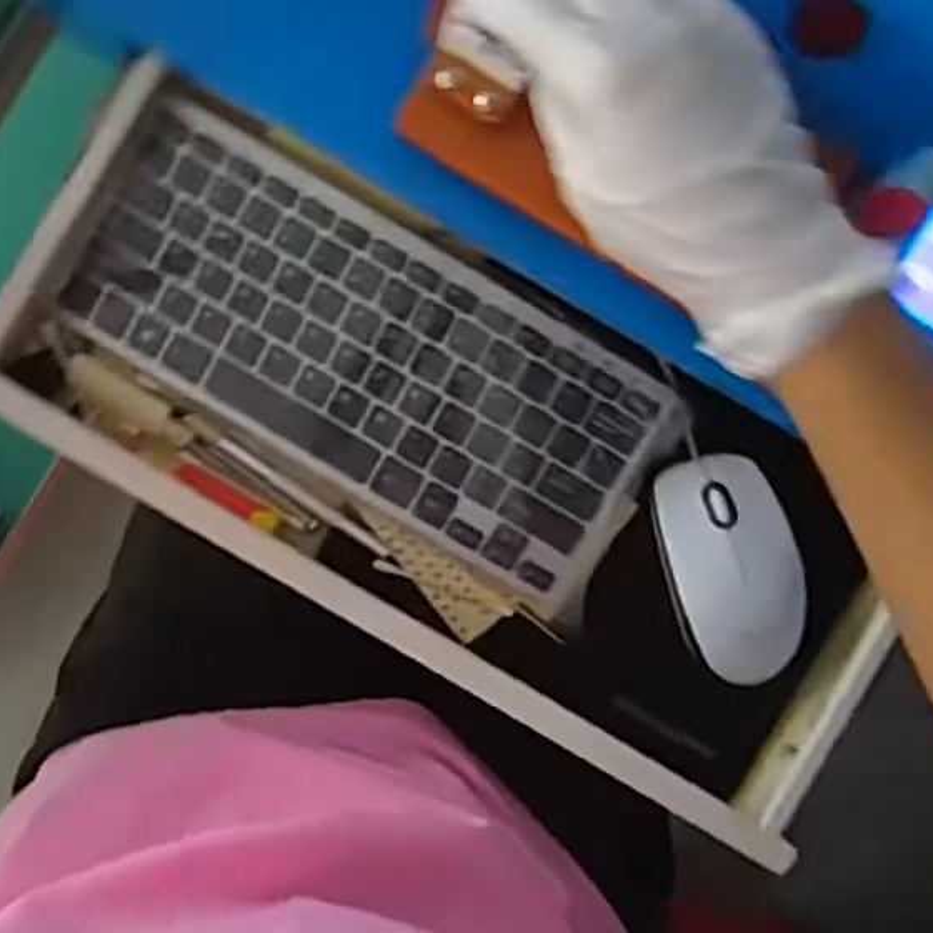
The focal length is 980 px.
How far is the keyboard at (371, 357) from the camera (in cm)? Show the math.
Edge pixels: (105, 195), (616, 500)
Real span ≈ 28.3 cm
Span in the image = √((616 - 105)² + (500 - 195)²) = 595 px
Distance = focal length × real span / span in the image = 980 × 28.3 / 595 = 46.6 cm
